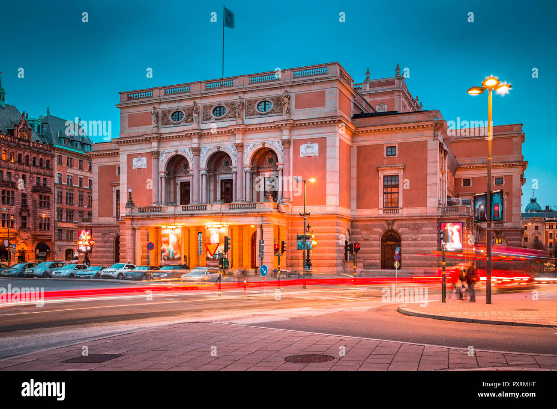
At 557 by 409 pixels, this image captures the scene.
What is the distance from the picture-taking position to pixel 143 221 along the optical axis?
187 feet

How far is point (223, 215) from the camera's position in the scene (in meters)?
52.3

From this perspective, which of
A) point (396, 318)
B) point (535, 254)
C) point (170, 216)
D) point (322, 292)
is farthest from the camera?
point (170, 216)

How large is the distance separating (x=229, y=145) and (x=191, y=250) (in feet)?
41.8

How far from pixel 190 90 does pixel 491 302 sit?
4648cm

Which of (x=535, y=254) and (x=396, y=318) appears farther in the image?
(x=535, y=254)

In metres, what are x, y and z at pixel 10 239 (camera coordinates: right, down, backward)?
(-40.50, 5.29, -78.50)

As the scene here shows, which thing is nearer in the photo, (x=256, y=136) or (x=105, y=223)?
(x=256, y=136)

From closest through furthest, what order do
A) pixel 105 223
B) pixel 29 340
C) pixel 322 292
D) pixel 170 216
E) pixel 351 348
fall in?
pixel 351 348, pixel 29 340, pixel 322 292, pixel 170 216, pixel 105 223

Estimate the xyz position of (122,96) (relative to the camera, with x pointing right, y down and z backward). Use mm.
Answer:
(-19502, -13600, -64938)

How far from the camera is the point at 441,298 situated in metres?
25.1

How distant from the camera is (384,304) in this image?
23188 millimetres

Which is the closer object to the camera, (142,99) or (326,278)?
(326,278)

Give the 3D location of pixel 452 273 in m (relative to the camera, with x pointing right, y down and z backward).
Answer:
(9.41, 3.72, -28.03)

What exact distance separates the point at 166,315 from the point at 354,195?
41.4 meters

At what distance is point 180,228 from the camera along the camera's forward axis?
55000 mm

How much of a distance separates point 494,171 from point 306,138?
3589 cm

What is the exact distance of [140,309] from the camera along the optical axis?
21.2 meters

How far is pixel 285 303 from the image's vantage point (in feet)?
78.6

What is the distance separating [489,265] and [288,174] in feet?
117

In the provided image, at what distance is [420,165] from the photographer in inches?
2160

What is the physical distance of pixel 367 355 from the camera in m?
9.62
